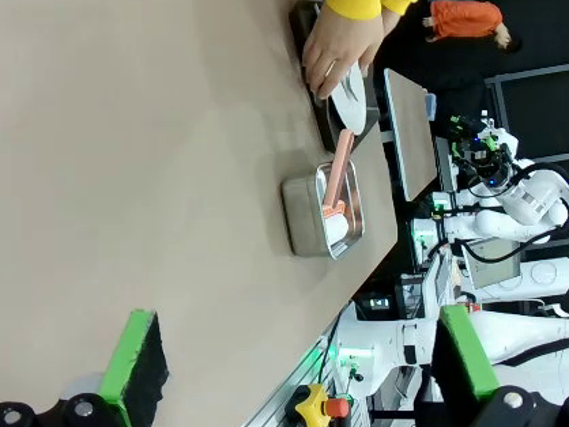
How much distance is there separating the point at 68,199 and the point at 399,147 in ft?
6.103

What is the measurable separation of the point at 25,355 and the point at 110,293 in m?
0.090

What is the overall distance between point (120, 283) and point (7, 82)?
170mm

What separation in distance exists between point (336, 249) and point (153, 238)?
0.323 m

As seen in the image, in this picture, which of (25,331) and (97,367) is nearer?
(25,331)

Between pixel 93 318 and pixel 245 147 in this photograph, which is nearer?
pixel 93 318

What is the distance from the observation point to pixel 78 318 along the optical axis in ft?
1.040

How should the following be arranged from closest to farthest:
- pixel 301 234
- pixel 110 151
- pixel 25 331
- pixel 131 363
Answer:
pixel 131 363
pixel 25 331
pixel 110 151
pixel 301 234

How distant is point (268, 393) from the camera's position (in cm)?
54.1

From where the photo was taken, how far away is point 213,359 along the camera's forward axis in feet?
1.492

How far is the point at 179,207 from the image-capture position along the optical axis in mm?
441

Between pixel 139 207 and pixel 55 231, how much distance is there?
0.092 m

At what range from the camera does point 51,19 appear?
31.6 centimetres

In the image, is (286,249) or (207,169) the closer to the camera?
(207,169)

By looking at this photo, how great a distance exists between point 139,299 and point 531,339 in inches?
33.98

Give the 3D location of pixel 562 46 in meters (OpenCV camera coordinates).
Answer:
(2.050, -1.201, 3.089)

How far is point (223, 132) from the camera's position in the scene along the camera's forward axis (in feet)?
1.734

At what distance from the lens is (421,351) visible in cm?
106.2

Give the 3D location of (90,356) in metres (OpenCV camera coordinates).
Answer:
(-0.137, 0.103, 0.322)

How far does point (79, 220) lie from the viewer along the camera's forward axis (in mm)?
331

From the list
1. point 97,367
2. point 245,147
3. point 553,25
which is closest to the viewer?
point 97,367

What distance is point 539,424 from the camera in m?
0.098

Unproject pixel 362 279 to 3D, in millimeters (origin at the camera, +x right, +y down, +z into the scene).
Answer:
(146, 125, 917)
